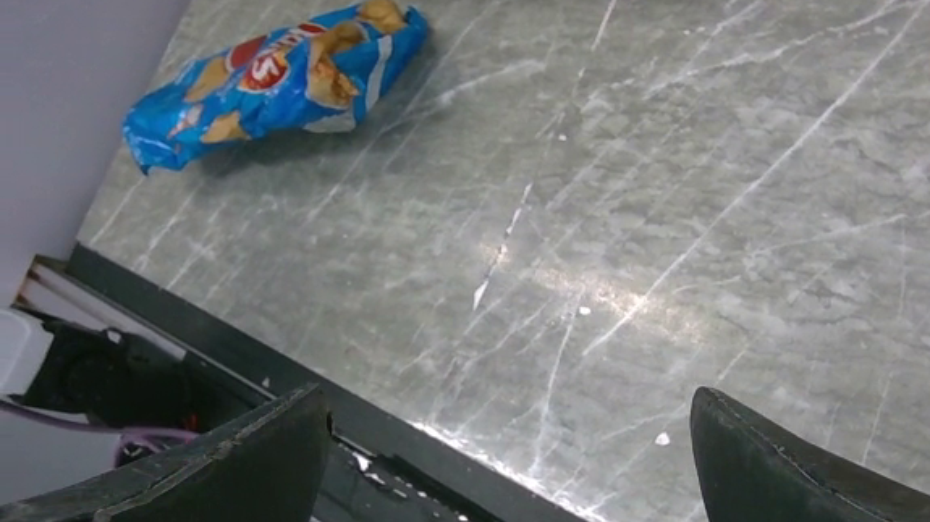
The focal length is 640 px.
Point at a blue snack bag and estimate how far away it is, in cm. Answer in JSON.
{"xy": [314, 76], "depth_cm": 46.5}
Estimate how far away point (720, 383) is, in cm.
41.8
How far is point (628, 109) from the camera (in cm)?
48.4
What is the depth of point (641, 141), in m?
0.475
